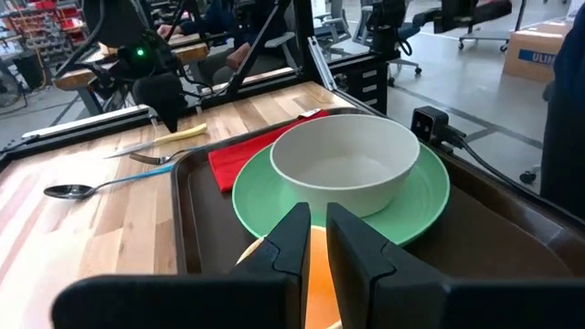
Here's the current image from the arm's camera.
The distance between the lens and the green plate at (430, 186) is 0.345 m.
The distance between the lens and the brown tray at (197, 228) is 0.382 m.
The distance between the lens and the spot at (196, 206) is 0.422 m.
The distance between the lens and the red napkin at (224, 160) is 0.497 m.
The distance between the lens and the white bowl at (345, 164) is 0.424 m.
The distance between the lens and the spoon at (79, 190) is 0.484 m.
